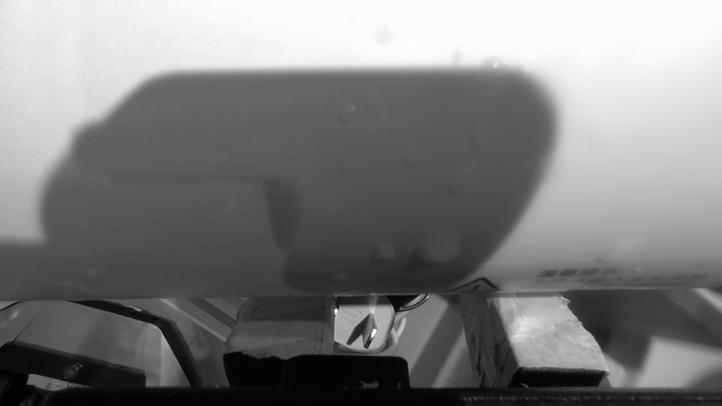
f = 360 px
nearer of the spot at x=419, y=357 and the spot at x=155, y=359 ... The spot at x=155, y=359
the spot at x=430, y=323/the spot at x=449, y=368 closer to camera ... The spot at x=449, y=368
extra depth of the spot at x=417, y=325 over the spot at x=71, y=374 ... 19.1 cm
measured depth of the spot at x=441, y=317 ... 86.6 cm
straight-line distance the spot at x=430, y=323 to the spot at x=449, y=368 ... 13.0 cm
